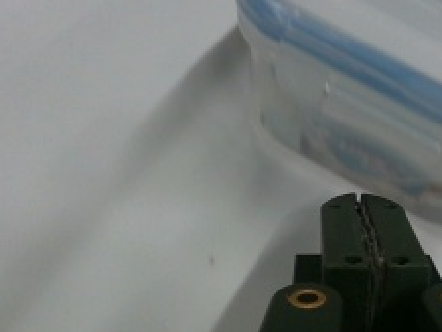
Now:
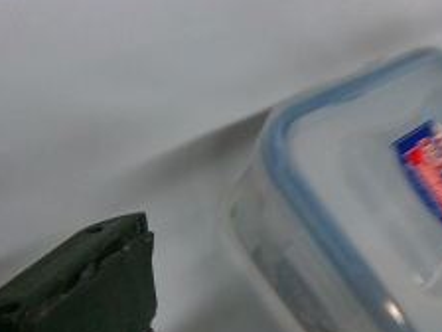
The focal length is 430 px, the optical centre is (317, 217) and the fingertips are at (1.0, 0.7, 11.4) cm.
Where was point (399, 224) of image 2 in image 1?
out of view
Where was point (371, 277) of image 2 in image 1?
[441, 89]
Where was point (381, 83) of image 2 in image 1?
out of view
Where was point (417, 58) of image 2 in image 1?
out of view
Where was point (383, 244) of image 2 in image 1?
out of view
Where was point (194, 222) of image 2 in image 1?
[227, 147]
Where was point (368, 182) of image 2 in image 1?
out of view
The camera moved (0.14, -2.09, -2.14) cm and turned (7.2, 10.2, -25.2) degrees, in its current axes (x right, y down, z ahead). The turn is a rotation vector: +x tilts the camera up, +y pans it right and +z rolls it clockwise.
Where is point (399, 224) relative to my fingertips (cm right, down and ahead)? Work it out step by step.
Match in image 1: out of view, so can't triangulate
Depth by eye ≈ 12.5 cm
Right of the camera = (x - centre x) · depth / focal length = (399 - 317) · 12.5 / 430 = 2.4 cm
Down from the camera = (y - centre y) · depth / focal length = (224 - 217) · 12.5 / 430 = 0.2 cm
Offset = (right, down, depth) - fingertips = (2.4, 0.2, 12.5) - (1.0, 0.7, 11.4) = (1.4, -0.5, 1.1) cm
If I closed now, would that point be between the fingertips? maybe
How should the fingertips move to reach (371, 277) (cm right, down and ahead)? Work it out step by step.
Match in image 1: (441, 89)
Lens distortion: small
With the camera's turn undone = (441, 89) rotated by (-7.2, -10.2, 25.2) degrees = (390, 193)
Parallax in y = 193 - 277 = -84 px
Pixels from centre = 193 - 217 = -24 px
Depth = (focal length · move down - pixels from centre · move ahead) / parallax = (430 · (-2.09) - (-24) · (-2.14)) / (-84) = (-898.7 - 51.36) / (-84) = -950.06 / (-84) = 11.3 cm
Right of the camera = (x - centre x) · depth / focal length = (371 - 317) · 11.3 / 430 = 1.4 cm
Down from the camera = (y - centre y) · depth / focal length = (277 - 217) · 11.3 / 430 = 1.6 cm
Offset = (right, down, depth) - fingertips = (1.4, 1.6, 11.3) - (1.0, 0.7, 11.4) = (0.4, 0.9, -0.1) cm
If I closed now, would that point be between the fingertips? yes
